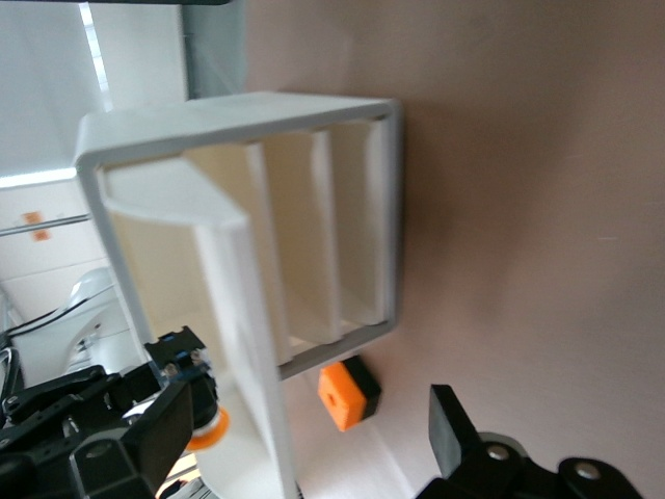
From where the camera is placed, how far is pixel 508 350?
364 millimetres

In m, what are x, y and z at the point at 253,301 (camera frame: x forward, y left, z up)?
(0.211, 0.043, -0.025)

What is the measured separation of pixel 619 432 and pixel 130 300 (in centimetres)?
39.1

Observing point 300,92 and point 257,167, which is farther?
point 300,92

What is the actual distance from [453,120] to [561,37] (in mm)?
107

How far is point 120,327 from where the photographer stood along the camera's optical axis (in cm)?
62.6

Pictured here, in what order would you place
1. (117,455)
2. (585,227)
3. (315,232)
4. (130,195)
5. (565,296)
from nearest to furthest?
(117,455), (130,195), (585,227), (565,296), (315,232)

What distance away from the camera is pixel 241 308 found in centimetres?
22.0

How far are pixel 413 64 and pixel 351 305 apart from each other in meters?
0.298

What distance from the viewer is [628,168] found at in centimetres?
24.4

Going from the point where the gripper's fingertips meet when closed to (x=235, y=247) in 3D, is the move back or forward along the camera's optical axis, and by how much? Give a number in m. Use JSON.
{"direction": "forward", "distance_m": 0.026}

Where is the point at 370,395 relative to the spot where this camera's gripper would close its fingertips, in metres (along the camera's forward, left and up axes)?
(0.442, -0.063, -0.151)

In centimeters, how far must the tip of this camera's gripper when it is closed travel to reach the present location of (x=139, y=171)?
22.3

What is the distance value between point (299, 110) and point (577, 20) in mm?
229

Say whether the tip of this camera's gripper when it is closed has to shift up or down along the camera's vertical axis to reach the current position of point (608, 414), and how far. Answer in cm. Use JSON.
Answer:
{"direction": "down", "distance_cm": 5.6}

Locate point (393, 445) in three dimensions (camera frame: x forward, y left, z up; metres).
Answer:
(0.619, -0.089, -0.296)

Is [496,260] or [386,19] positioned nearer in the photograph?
[496,260]

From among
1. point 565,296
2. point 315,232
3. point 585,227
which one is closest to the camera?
point 585,227

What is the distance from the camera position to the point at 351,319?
526 millimetres

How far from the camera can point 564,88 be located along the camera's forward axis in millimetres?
265

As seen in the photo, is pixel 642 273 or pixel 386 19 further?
pixel 386 19

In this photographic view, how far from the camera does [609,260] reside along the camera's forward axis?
0.875 feet

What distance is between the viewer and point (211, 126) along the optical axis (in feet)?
1.130

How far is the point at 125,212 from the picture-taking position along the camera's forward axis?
220 millimetres

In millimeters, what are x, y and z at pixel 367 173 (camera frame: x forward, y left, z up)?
(448, -35, 90)

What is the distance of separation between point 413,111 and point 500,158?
0.112 metres

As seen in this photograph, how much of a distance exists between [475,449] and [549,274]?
24.0cm
